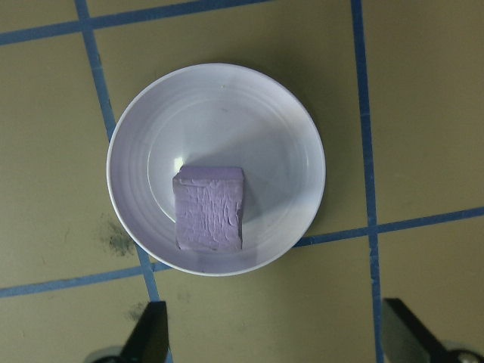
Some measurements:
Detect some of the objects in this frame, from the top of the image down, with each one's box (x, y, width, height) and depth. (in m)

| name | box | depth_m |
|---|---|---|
| white plate | [107, 64, 218, 212] | 0.325 |
| purple block | [173, 166, 71, 86] | 0.310 |

